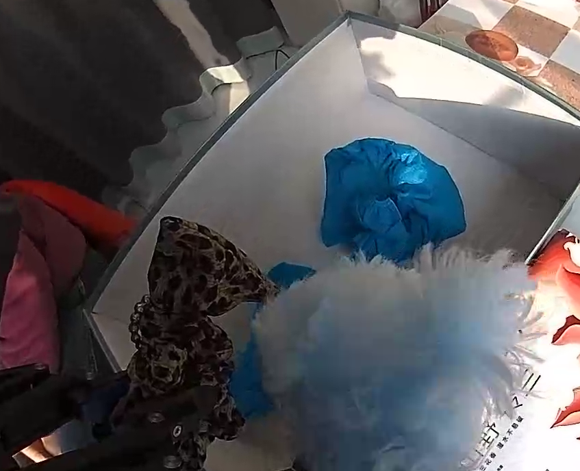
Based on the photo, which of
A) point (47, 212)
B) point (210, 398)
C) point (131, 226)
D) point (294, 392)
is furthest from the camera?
point (131, 226)

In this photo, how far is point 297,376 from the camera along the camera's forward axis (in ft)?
0.328

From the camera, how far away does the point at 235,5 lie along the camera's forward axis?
1.083 meters

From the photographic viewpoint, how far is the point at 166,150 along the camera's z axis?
1233mm

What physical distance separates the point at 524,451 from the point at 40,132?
3.655 ft

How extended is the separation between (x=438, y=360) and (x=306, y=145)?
284 millimetres

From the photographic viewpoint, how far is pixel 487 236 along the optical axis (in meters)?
0.280

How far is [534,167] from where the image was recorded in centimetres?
26.9

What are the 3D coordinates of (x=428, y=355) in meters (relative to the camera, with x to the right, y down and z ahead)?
(0.031, 0.027, 0.089)

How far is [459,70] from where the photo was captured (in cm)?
25.7

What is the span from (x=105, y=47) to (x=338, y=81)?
0.850 m

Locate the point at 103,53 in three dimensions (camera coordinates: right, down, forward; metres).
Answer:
(-0.477, -0.471, 0.920)

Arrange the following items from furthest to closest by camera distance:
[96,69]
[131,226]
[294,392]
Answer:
[96,69]
[131,226]
[294,392]

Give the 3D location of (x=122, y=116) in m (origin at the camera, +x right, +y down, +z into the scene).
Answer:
(-0.462, -0.341, 1.071)

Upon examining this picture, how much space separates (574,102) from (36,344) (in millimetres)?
633

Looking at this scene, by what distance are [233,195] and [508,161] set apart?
210mm

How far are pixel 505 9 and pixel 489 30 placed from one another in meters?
0.044

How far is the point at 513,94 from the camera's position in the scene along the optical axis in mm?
232

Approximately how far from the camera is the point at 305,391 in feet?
0.319

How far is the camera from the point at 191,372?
0.571ft

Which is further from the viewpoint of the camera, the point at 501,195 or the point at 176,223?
the point at 501,195

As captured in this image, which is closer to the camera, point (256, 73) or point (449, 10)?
point (449, 10)

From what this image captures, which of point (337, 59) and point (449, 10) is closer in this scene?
point (337, 59)
